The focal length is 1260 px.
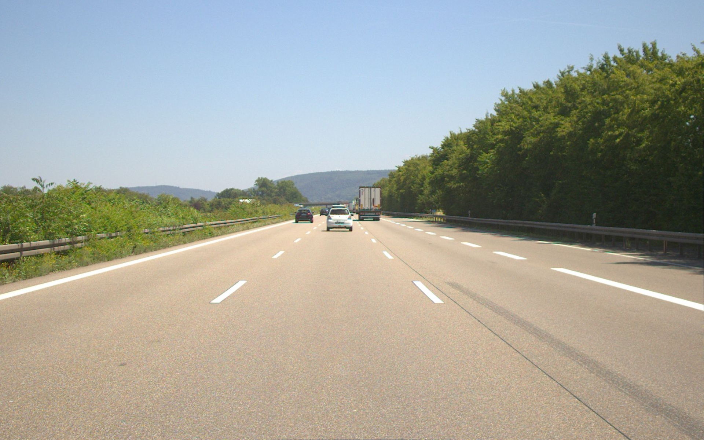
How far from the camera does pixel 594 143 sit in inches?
2352

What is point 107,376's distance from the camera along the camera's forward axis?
36.3ft

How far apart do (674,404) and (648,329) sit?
6.11 m

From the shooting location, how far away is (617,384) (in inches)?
420

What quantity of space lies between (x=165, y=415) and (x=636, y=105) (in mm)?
46711

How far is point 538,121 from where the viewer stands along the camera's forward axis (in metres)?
77.4

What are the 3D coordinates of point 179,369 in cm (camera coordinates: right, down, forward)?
(-157, 141, 1159)

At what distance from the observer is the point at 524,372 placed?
1147cm

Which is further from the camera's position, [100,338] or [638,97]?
[638,97]

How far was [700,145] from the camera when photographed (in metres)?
46.6

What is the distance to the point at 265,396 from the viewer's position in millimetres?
9901

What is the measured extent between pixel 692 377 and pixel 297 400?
371cm

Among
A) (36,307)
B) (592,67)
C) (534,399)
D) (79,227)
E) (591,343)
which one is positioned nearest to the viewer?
(534,399)

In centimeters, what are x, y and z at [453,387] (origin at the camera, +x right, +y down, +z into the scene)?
(88, 144, 1060)

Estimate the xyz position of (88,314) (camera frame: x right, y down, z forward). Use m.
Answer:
(-3.60, 1.36, 17.33)

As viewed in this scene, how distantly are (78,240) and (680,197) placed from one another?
2709 cm

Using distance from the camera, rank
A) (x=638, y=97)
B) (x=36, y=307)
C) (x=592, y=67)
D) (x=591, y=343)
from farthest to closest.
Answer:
1. (x=592, y=67)
2. (x=638, y=97)
3. (x=36, y=307)
4. (x=591, y=343)

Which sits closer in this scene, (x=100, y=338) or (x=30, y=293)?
(x=100, y=338)

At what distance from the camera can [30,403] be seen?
9668 mm

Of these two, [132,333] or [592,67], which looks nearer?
[132,333]

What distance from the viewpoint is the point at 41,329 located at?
1534cm

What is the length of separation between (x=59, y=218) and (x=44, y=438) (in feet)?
78.0

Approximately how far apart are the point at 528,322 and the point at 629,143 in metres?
40.7
